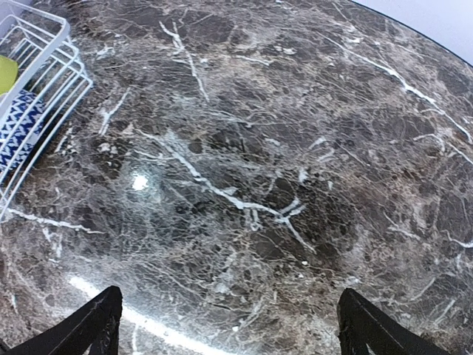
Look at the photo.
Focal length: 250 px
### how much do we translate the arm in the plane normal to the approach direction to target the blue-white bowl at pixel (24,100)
25.4 centimeters to the left and 7.4 centimeters up.

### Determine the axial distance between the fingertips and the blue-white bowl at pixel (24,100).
About 18.7 centimeters.

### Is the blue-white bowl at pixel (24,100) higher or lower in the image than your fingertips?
Higher.

